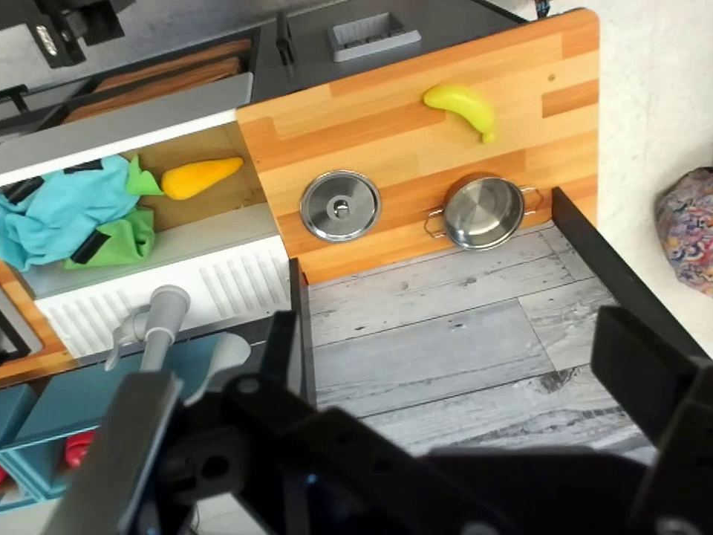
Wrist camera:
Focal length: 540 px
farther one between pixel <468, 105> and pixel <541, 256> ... pixel <541, 256>
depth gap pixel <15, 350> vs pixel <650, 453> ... 28.1 cm
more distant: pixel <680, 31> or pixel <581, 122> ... pixel <680, 31>
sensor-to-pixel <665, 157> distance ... 124.5 cm
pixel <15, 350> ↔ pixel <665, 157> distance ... 132.4 cm
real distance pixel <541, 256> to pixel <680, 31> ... 75.5 cm
